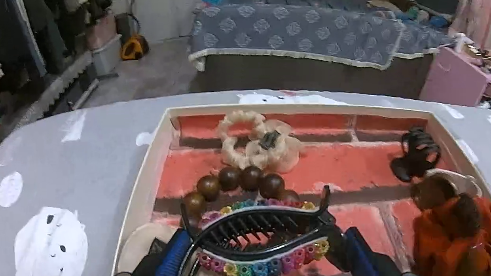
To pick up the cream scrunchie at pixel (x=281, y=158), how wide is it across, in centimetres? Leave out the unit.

7.9

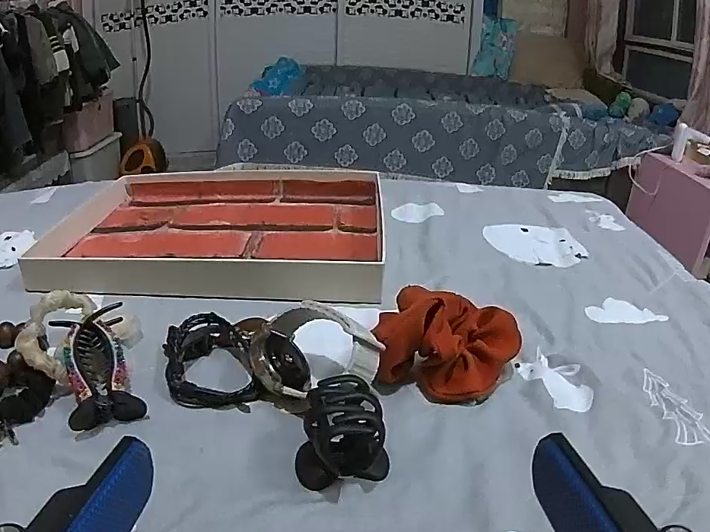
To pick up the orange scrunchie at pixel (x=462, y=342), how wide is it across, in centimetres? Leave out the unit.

8.1

